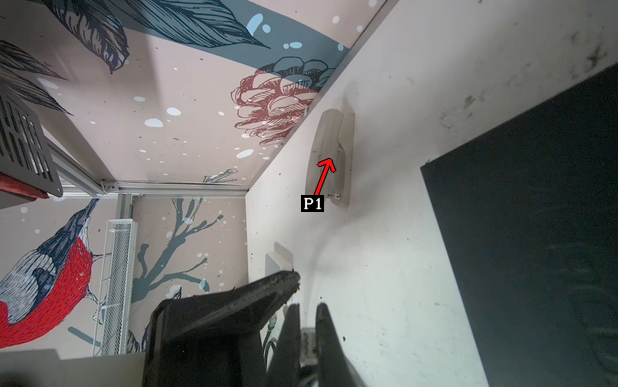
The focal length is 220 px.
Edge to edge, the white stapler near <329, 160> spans 4.9cm.
